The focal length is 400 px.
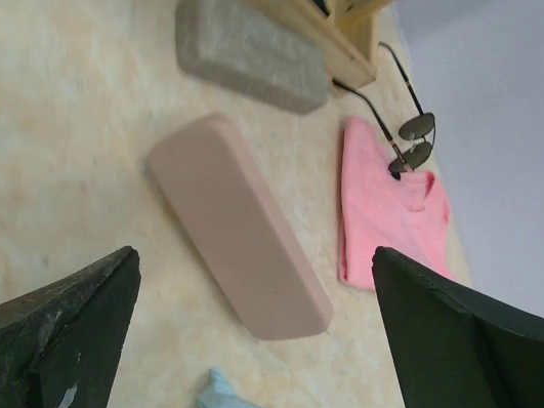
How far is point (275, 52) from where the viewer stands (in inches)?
14.28

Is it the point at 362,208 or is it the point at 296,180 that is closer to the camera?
the point at 296,180

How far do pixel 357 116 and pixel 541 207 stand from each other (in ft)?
1.141

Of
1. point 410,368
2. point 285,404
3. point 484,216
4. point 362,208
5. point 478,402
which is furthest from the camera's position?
point 484,216

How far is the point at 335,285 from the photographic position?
0.413 m

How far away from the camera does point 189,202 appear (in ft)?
0.876

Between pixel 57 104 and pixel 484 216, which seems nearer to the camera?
pixel 57 104

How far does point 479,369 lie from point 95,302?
94 millimetres

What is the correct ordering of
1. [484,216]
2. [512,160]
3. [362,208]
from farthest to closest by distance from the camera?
[484,216]
[512,160]
[362,208]

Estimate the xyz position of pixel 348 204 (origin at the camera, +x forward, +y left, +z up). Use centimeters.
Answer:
(43.3, -8.3, 0.0)

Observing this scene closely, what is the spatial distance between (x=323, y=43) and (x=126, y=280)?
1.174 ft

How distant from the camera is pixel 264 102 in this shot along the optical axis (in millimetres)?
388

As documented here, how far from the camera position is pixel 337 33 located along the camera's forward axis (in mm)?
412

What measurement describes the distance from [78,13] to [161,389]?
0.851ft

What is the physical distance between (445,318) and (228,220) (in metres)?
0.181

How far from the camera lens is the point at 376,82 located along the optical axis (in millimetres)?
575

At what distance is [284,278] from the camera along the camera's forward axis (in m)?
0.261

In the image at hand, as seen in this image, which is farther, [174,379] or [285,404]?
[285,404]

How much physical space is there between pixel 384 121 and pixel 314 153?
189 mm

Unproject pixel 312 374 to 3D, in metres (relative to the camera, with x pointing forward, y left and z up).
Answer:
(0.364, -0.037, -0.154)

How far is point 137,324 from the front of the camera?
259 mm

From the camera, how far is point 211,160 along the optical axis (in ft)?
0.801

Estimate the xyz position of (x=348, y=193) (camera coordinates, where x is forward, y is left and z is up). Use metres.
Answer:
(0.438, -0.084, 0.012)
